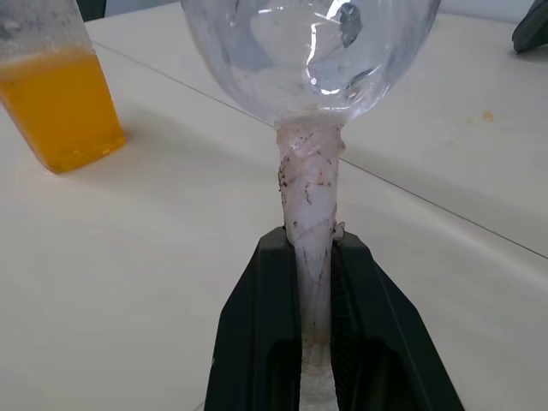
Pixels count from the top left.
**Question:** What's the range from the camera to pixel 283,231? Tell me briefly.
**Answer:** It's 86 mm away.

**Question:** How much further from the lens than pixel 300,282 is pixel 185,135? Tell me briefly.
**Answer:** Roughly 181 mm.

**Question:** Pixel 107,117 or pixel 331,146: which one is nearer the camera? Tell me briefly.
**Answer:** Pixel 331,146, it seems.

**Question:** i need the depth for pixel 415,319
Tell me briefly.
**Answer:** Its depth is about 64 mm.

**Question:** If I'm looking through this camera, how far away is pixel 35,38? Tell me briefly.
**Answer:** Looks like 198 mm.

